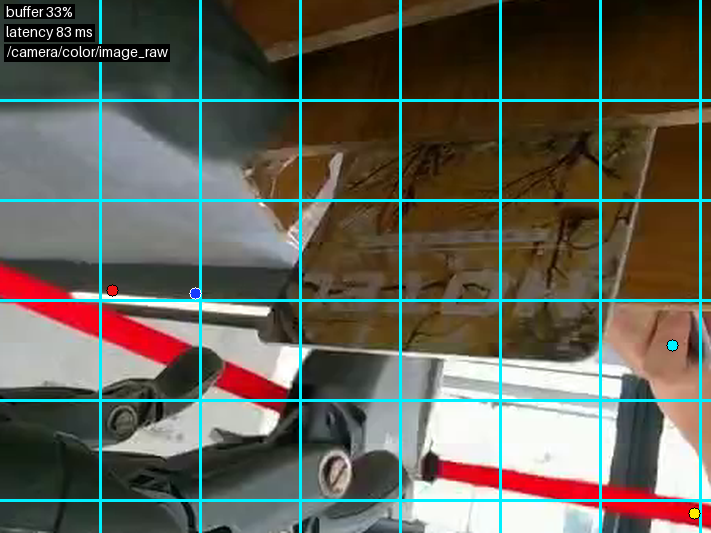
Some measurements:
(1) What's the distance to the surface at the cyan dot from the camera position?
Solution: 0.41 meters
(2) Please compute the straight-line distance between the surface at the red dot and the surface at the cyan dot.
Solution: 3.67 meters
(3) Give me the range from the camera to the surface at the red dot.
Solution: 3.73 meters
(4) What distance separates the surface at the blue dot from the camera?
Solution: 3.49 meters
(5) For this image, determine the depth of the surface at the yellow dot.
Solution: 1.28 meters
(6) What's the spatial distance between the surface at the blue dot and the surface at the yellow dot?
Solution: 2.66 meters
